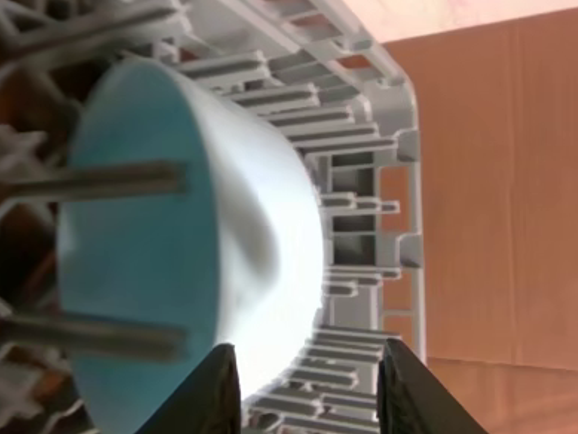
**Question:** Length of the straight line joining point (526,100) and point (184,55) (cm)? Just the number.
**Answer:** 43.0

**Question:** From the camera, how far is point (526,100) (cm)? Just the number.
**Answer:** 55.1

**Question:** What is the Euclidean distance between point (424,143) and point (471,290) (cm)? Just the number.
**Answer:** 18.9

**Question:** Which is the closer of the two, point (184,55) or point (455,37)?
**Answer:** point (184,55)

